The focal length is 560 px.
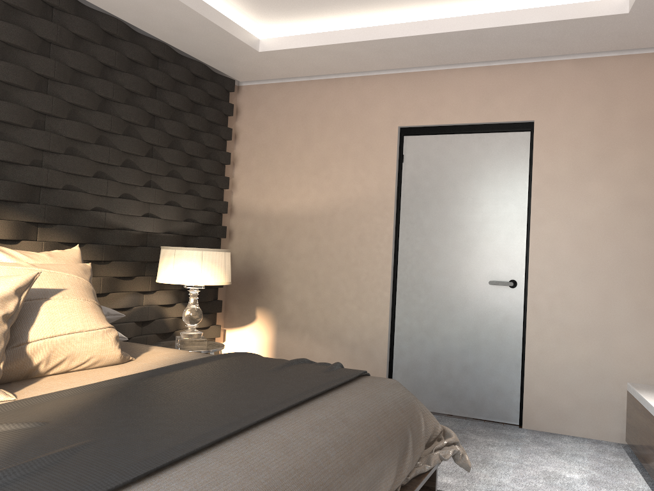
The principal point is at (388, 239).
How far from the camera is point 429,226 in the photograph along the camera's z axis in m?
4.15

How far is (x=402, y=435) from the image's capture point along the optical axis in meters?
2.08

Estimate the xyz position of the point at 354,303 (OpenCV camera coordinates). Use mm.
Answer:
(-265, 488, 4284)

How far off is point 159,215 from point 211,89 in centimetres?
110

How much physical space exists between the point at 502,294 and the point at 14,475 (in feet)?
10.5

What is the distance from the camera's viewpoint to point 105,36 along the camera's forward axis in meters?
3.43

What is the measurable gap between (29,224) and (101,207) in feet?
1.60

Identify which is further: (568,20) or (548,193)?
(548,193)

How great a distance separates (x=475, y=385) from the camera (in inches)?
156

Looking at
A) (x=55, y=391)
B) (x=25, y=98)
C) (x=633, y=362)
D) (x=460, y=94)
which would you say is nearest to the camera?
(x=55, y=391)

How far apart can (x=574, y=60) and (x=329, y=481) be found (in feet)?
10.6

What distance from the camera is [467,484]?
2.78 metres

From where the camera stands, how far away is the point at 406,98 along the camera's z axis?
4210mm

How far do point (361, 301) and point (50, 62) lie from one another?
2.48 metres

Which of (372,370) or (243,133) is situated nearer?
(372,370)

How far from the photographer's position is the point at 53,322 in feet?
6.55

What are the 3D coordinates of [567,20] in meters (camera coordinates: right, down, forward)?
(1.02, -1.25, 3.20)

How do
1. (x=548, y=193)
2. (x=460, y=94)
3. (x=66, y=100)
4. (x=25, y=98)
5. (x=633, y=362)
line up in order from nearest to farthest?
1. (x=25, y=98)
2. (x=66, y=100)
3. (x=633, y=362)
4. (x=548, y=193)
5. (x=460, y=94)

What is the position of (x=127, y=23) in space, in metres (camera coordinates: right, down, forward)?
(-1.70, -1.41, 3.65)

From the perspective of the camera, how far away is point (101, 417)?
4.93ft

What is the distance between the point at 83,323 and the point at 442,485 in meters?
1.79

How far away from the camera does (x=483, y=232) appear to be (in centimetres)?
400

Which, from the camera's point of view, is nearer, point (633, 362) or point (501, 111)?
point (633, 362)
